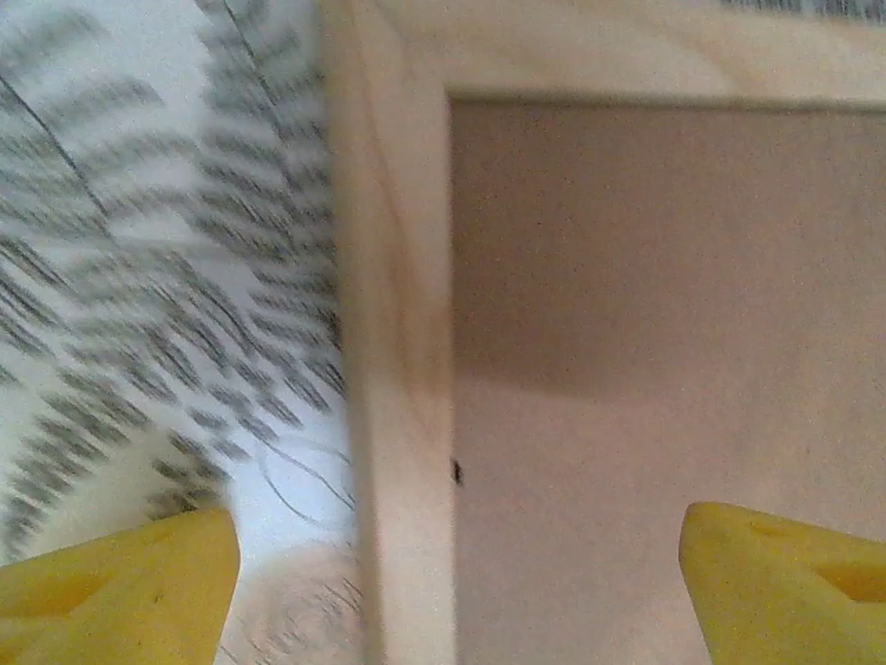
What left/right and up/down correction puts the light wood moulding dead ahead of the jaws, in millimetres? Adjust 9 mm to the left and 74 mm up.
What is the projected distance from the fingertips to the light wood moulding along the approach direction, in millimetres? It's 25 mm.
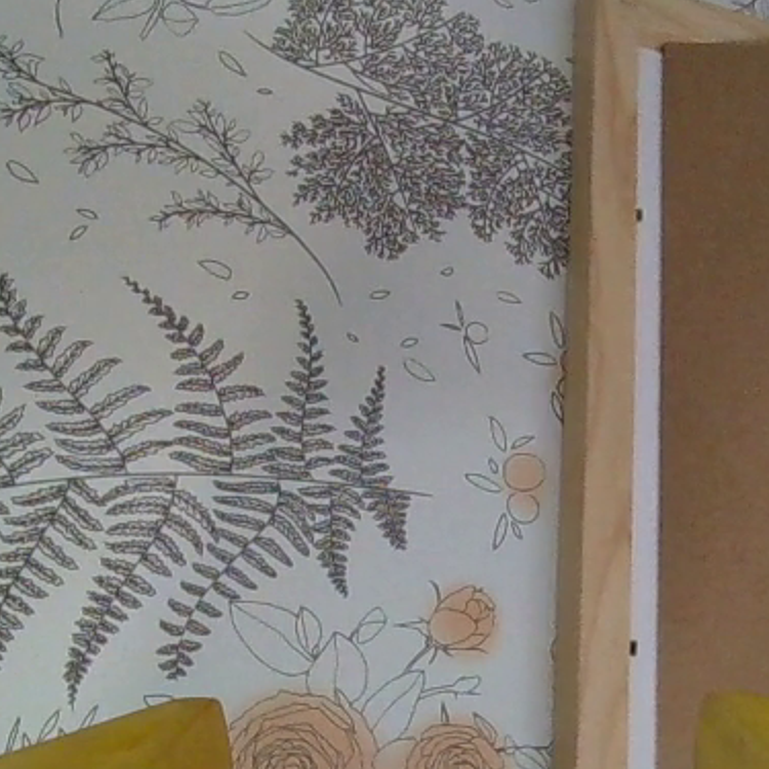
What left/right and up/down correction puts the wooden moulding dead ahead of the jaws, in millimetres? Adjust 54 mm to the right and 83 mm up.
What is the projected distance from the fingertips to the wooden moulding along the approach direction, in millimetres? It's 215 mm.
